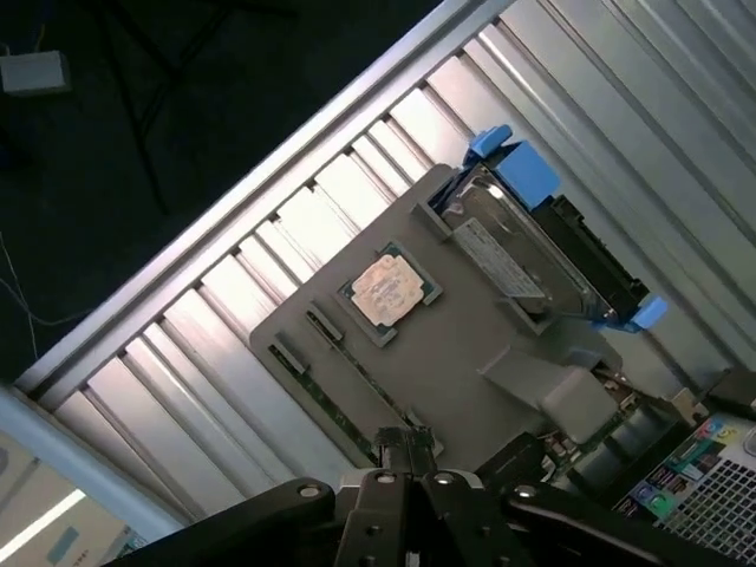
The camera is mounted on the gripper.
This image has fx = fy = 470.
Give the position of the square silver CPU in the camera frame (x forward, y left, z up), in cm. (34.5, -0.9, -0.1)
camera frame is x forward, y left, z up. where is the hard drive, in cm? (22.9, -7.7, 2.1)
Give three numbers, x, y, z, in cm: the position of the ram relative to the camera, with axes x forward, y left, z up. (33.7, 4.0, -2.7)
